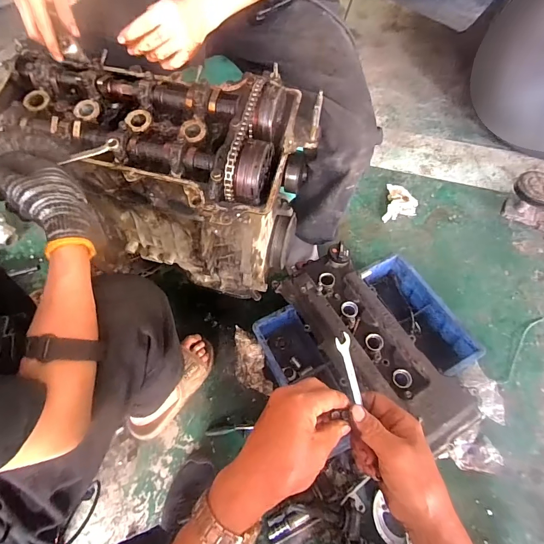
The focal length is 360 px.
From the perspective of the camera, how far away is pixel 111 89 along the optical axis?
53.5 cm

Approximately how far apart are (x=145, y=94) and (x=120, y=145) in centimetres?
10.3

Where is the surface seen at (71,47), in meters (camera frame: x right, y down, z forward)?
(-0.288, -0.323, 0.511)

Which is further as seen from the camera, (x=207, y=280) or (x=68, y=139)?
(x=207, y=280)

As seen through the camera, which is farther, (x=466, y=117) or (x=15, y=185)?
(x=466, y=117)

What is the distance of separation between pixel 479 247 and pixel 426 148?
0.43 metres

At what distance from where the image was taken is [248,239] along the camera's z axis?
0.63 metres

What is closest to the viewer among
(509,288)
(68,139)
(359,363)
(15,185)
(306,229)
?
(15,185)

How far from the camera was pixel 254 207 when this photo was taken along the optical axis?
0.48 metres

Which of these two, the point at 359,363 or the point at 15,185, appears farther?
the point at 359,363

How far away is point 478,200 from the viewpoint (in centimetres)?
114.2

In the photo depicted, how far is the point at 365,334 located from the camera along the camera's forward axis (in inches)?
30.41

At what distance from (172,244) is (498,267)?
0.92 meters

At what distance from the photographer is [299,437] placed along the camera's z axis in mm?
301

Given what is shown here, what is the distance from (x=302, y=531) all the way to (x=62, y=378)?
60.8 centimetres

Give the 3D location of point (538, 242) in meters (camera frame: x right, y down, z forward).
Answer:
(0.803, -0.088, 1.072)

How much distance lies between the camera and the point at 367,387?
0.70 meters

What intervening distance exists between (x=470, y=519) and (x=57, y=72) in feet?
3.63

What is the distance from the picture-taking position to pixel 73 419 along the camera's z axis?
380 millimetres

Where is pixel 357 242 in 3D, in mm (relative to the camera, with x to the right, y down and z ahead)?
(253, -87, 1057)

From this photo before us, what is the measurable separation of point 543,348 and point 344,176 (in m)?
0.73

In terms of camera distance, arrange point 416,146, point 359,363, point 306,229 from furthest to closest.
point 416,146 → point 306,229 → point 359,363

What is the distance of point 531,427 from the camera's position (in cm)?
82.1
